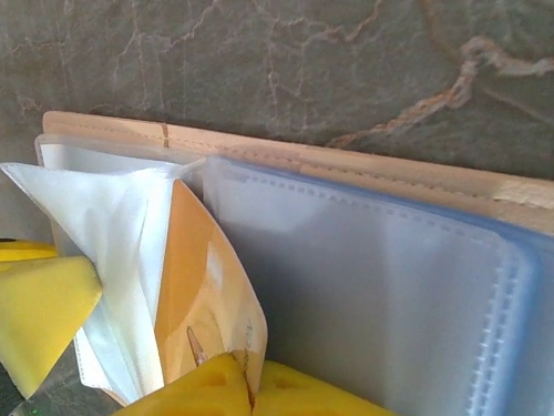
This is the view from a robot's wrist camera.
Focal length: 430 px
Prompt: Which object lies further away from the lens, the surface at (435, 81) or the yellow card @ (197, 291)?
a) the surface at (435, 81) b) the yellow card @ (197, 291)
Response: b) the yellow card @ (197, 291)

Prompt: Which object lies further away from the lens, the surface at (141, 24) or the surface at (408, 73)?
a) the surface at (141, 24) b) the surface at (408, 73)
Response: a) the surface at (141, 24)

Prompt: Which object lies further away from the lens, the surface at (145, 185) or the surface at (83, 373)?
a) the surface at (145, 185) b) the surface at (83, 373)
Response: b) the surface at (83, 373)

